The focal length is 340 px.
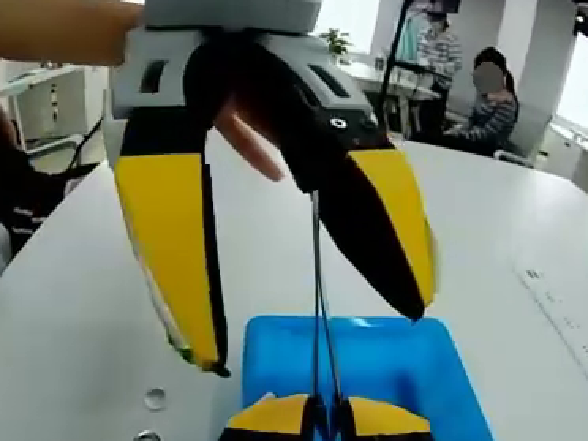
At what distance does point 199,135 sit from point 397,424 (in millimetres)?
99

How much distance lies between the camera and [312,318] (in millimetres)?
185

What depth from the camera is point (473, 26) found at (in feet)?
11.410

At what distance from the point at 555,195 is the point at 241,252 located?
0.735 metres

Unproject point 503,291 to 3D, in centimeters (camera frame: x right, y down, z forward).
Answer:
(22.2, 7.3, 29.9)

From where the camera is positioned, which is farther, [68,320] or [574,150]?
[574,150]

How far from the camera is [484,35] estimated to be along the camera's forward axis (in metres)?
3.505

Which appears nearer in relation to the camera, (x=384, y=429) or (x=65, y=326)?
(x=384, y=429)

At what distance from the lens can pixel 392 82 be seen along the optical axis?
1944 millimetres

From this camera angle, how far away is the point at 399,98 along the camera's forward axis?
209.7 centimetres

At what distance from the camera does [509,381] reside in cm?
20.0

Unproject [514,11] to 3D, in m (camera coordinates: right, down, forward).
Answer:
(2.686, -2.781, 2.959)

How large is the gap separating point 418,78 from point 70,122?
3231 millimetres

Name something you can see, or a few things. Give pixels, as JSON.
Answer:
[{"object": "tweezers", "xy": [315, 271]}]

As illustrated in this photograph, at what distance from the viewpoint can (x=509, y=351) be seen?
8.96 inches

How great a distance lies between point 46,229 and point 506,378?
487mm

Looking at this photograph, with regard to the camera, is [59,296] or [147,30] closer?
[147,30]

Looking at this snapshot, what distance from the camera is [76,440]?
13.9 cm
